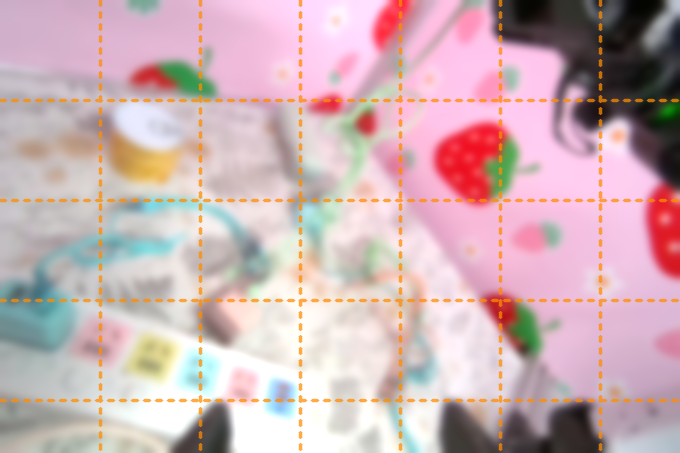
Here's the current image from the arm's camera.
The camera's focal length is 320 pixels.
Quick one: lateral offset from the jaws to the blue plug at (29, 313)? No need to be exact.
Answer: 20 centimetres to the left
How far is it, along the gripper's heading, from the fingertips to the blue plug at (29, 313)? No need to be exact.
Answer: 11 centimetres
